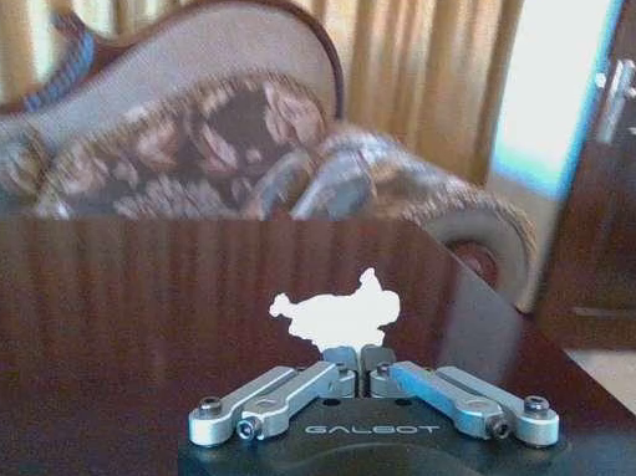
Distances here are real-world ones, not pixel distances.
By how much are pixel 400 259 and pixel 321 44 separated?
1.288 metres

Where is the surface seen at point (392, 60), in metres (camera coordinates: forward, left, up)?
(2.178, -0.336, 0.799)

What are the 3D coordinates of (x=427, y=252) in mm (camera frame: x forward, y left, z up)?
(409, -93, -13)

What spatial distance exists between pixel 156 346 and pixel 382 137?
46.61 inches

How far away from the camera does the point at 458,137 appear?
2339 mm

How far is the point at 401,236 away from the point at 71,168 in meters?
1.053

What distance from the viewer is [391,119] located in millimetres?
2264

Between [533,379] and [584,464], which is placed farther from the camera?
[533,379]

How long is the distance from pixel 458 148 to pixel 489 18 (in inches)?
23.37

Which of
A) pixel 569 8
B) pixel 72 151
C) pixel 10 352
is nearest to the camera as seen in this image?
pixel 10 352

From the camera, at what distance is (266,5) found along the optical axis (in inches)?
57.25

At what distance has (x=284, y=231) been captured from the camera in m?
0.421

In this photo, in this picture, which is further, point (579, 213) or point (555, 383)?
point (579, 213)

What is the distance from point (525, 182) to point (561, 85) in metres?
0.352

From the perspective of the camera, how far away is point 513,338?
29.8 cm

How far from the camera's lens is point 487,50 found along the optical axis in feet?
7.251

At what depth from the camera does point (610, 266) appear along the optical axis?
63.78 inches

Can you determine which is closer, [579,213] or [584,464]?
[584,464]

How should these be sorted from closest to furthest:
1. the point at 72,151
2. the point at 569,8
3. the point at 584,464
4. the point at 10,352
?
the point at 584,464
the point at 10,352
the point at 72,151
the point at 569,8

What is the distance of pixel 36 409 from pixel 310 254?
21.8cm

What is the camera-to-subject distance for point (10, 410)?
0.689 ft

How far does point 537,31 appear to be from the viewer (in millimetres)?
1709

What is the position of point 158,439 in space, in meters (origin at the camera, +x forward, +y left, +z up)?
(0.200, 0.066, -0.083)
